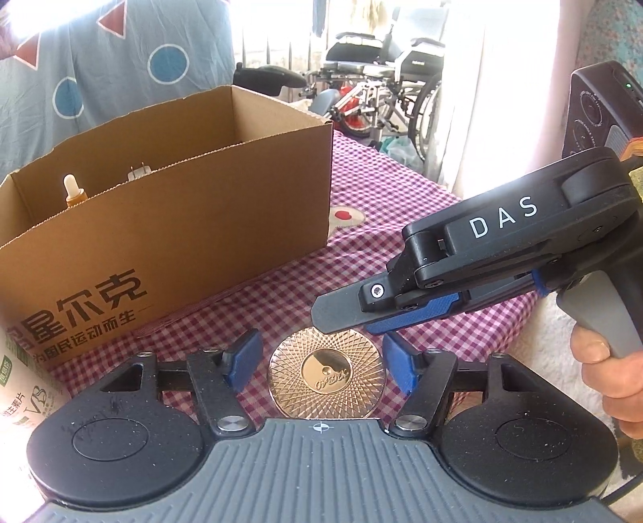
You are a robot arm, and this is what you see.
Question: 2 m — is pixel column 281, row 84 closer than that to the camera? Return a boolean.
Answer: true

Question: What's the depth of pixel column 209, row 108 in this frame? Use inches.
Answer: Somewhere near 12.1 in.

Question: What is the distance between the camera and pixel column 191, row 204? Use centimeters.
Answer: 16.2 cm.

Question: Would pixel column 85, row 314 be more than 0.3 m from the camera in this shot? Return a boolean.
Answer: false

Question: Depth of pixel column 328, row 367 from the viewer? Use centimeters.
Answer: Pixel column 328, row 367 sits about 11.9 cm away.

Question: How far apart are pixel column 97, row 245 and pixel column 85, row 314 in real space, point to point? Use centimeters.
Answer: Somewhere around 5.6 cm.

